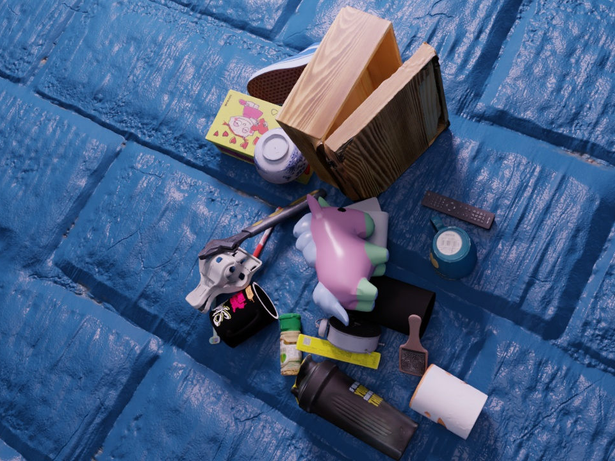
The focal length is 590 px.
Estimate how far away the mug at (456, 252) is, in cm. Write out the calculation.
Opposite edges: (433, 216), (467, 275)
Physical size: about 12.0 cm
Size in the image = sqrt((467 - 433)^2 + (275 - 216)^2) = 68 px
Depth = focal length * physical size / size in the image = 590 * 12.0 / 68 = 104.1 cm
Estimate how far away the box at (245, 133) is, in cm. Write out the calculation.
Opposite edges: (206, 133), (312, 173)
Physical size: about 22.8 cm
Size in the image = sqrt((312 - 206)^2 + (173 - 133)^2) = 113 px
Depth = focal length * physical size / size in the image = 590 * 22.8 / 113 = 119.0 cm
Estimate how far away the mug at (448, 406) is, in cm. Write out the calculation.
Opposite edges: (418, 383), (477, 418)
Physical size: about 11.3 cm
Size in the image = sqrt((477 - 418)^2 + (418 - 383)^2) = 69 px
Depth = focal length * physical size / size in the image = 590 * 11.3 / 69 = 96.6 cm
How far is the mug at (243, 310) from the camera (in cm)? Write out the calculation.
Opposite edges: (209, 341), (271, 301)
Physical size: about 13.5 cm
Size in the image = sqrt((271 - 209)^2 + (341 - 301)^2) = 74 px
Depth = focal length * physical size / size in the image = 590 * 13.5 / 74 = 107.6 cm
